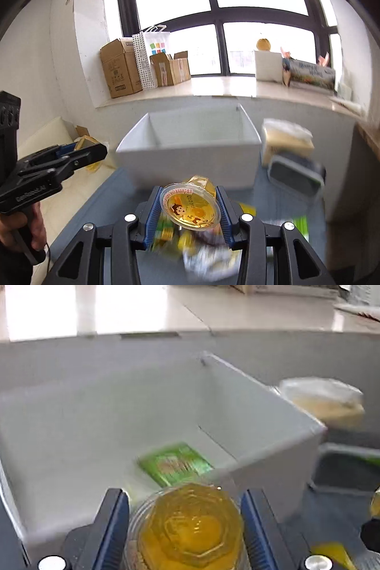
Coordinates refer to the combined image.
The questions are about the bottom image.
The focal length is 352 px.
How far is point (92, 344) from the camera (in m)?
0.498
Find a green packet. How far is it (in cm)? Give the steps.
Location: (175, 463)
Opposite edges: (145, 473), (202, 457)
Span in pixels = √((202 − 145)² + (473 − 457)²) = 59 px
True span ≈ 7.5 cm
Depth = focal length × true span ÷ span in pixels = 352 × 7.5 ÷ 59 = 44.7 cm
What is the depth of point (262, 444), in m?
0.416
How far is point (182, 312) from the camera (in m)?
0.629
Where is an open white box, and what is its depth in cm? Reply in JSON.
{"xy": [147, 433], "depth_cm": 46.7}
